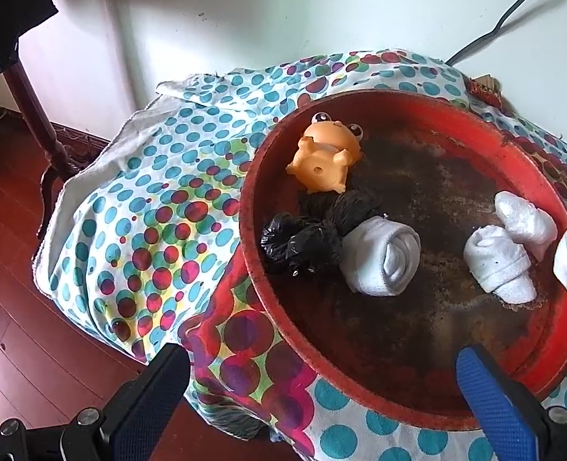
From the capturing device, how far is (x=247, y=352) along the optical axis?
20.7cm

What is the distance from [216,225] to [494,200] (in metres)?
0.30

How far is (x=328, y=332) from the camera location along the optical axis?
8.47 inches

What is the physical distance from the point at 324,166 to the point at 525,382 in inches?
9.28

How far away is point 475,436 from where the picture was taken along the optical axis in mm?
172

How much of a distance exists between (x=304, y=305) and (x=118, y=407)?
0.17 m

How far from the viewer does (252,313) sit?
0.22 meters

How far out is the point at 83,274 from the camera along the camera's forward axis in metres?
0.36

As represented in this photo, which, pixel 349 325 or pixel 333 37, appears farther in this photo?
pixel 333 37

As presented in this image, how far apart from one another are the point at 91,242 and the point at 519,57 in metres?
0.64

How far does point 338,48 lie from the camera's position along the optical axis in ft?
1.53

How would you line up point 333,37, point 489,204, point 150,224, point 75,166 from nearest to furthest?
point 489,204, point 150,224, point 333,37, point 75,166

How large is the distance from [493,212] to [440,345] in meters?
0.16

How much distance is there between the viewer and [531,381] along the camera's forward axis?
0.18 meters

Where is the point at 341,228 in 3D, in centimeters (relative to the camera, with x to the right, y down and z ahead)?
(4.0, -0.2, 22.5)

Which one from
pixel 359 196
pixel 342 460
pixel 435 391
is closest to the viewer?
pixel 342 460

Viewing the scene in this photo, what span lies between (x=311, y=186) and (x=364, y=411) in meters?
0.17

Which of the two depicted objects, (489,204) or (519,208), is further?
(489,204)

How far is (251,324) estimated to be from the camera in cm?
21.7

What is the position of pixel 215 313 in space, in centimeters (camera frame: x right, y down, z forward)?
(-4.9, 5.7, 22.2)

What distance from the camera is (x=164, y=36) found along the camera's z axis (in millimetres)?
578

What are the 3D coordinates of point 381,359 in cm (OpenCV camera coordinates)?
(6.7, 8.9, 20.5)
